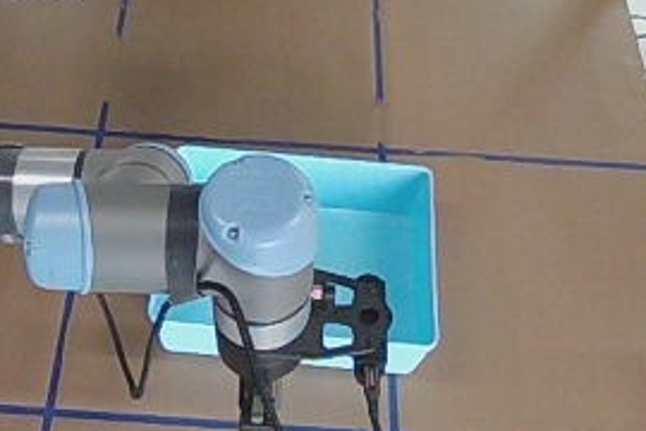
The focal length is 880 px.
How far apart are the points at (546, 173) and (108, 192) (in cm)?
82.2
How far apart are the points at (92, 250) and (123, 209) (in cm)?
3.3
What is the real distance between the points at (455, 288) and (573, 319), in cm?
14.4
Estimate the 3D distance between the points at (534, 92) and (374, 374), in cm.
78.4
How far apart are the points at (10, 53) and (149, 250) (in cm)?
85.0
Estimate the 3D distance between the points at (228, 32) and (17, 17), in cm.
33.1
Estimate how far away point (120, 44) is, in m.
1.353
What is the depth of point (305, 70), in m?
1.321
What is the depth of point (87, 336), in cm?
107.4
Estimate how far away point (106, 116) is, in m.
1.267
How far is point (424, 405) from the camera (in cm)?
102.8
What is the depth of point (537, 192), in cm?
119.9
